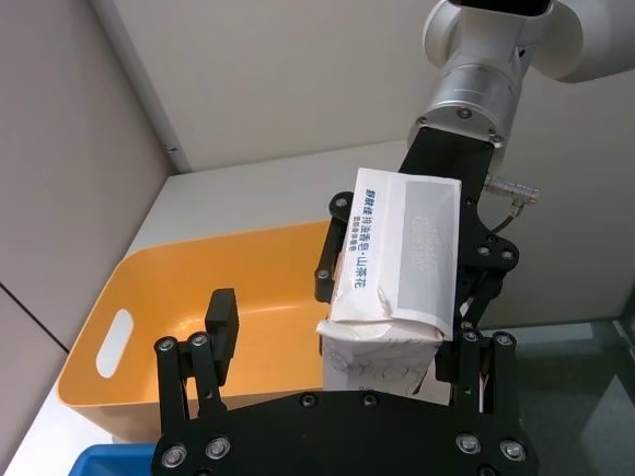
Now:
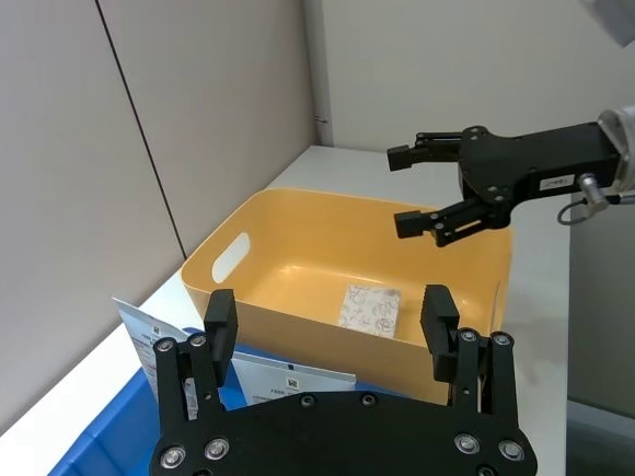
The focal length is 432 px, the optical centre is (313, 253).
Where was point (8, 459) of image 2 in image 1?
out of view
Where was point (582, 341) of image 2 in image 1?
hidden
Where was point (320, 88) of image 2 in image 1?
[157, 118]
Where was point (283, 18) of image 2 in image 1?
[89, 57]
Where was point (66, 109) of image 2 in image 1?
out of view
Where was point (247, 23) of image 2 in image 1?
[48, 75]
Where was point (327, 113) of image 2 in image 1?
[174, 141]
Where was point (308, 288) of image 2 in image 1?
hidden
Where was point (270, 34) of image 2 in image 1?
[81, 79]
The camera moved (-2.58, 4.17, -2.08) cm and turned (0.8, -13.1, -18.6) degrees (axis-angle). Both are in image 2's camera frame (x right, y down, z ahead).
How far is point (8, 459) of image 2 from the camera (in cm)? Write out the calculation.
Match in image 1: out of view, so can't triangulate
Estimated depth ≈ 39.1 cm
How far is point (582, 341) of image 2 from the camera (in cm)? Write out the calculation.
Match in image 1: hidden, so can't triangulate
Estimated depth ≈ 99.6 cm
